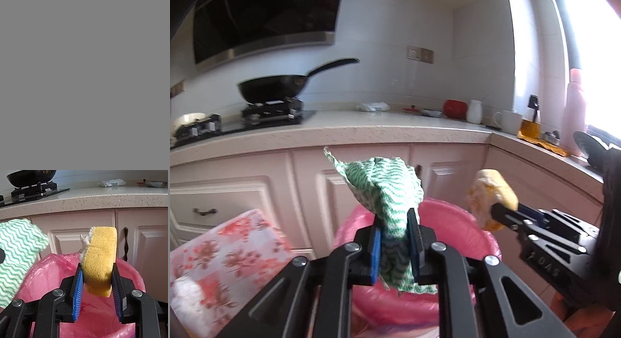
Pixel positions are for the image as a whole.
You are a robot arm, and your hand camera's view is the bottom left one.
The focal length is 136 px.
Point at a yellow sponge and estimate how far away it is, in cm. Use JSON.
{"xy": [99, 258], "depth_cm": 11.6}
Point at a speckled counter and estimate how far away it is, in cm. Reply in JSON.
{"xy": [117, 197], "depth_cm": 36.7}
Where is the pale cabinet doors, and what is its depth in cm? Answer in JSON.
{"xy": [159, 239], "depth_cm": 43.5}
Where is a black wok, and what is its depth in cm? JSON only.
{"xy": [32, 176], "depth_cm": 58.1}
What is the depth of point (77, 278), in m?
0.095
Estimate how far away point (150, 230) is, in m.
0.428
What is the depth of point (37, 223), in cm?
45.0
